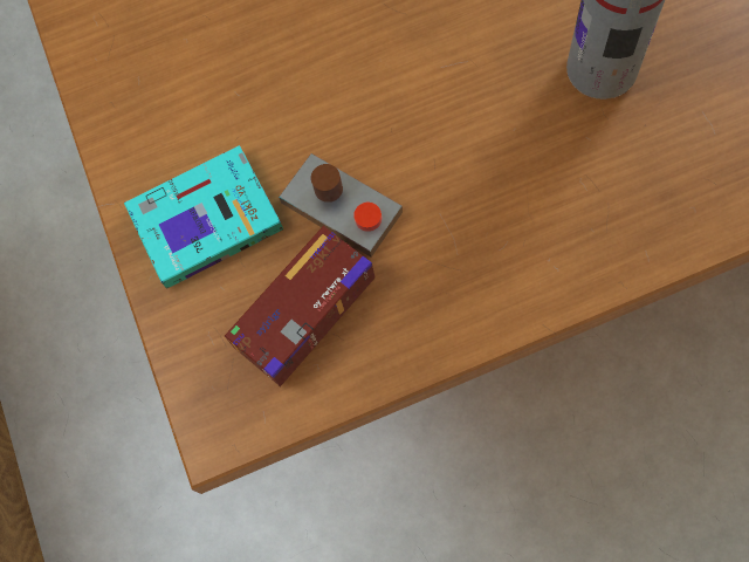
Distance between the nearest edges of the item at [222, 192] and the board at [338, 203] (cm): 0.8
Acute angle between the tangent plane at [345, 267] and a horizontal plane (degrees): 0
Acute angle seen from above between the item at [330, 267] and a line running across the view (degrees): 50
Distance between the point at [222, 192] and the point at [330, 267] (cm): 10.7
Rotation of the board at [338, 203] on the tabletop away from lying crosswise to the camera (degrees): 34
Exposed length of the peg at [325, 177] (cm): 2.0
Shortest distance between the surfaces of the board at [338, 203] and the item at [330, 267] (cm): 0.7
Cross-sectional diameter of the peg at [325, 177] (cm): 2.1
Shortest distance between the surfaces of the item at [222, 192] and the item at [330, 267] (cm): 3.2
